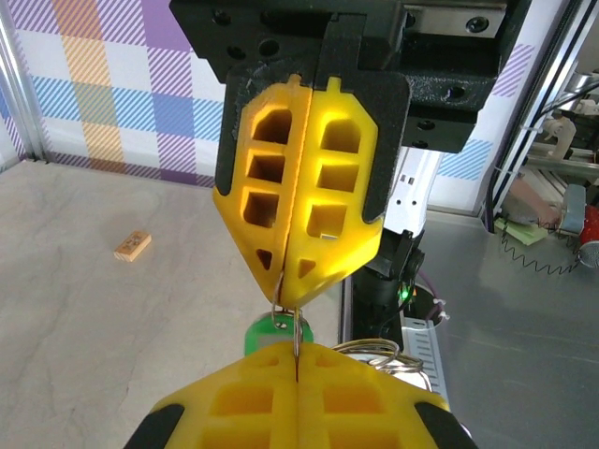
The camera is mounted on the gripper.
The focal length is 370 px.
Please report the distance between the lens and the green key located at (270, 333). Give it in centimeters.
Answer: It's roughly 11.0 cm from the lens.
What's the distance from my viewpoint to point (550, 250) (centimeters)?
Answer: 71.7 cm, roughly.
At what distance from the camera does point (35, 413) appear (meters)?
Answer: Point (35, 413) sits about 0.384 m away.
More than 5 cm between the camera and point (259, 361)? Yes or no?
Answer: Yes
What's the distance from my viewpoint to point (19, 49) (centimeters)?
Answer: Depth: 74.2 cm.
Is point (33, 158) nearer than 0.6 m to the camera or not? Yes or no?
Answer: No
